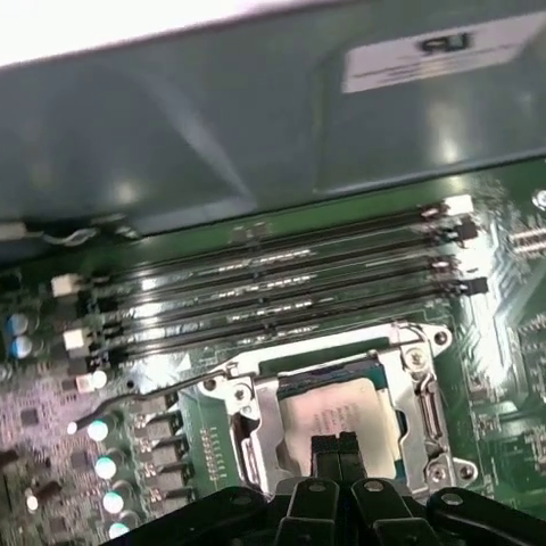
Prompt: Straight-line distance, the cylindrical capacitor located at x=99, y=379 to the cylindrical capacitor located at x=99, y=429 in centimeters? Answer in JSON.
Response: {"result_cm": 1.9}

